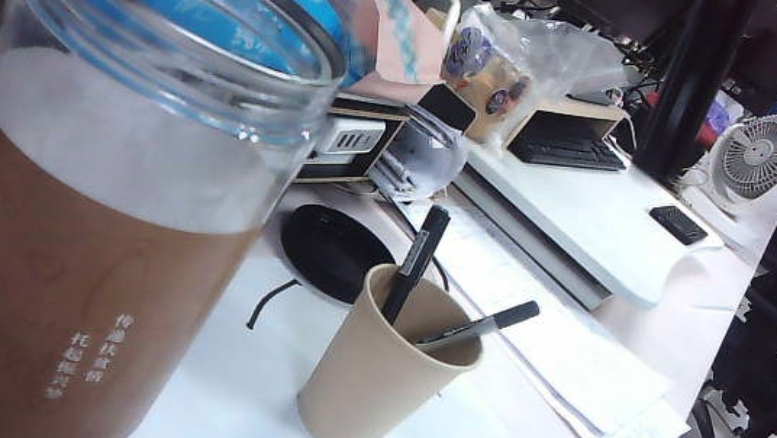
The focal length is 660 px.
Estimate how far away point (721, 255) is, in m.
1.33
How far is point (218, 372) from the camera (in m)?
0.37
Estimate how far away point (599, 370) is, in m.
0.63
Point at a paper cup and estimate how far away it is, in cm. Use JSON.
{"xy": [370, 382], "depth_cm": 33.6}
